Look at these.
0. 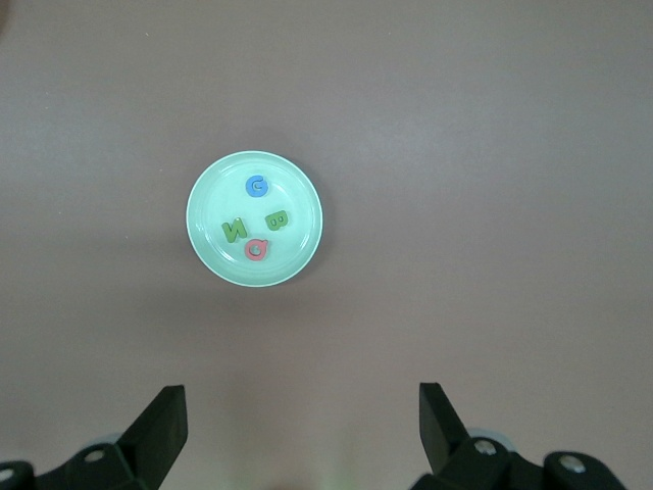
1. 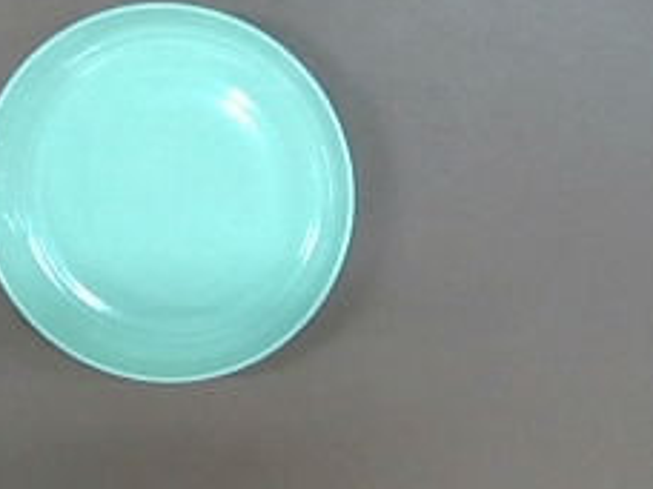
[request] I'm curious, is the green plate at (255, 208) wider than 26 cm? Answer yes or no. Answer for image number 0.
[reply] no
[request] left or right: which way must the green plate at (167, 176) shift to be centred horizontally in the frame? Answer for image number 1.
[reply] right
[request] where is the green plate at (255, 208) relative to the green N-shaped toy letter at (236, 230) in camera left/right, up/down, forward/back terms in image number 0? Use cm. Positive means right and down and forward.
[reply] 2.8, -3.2, -0.1
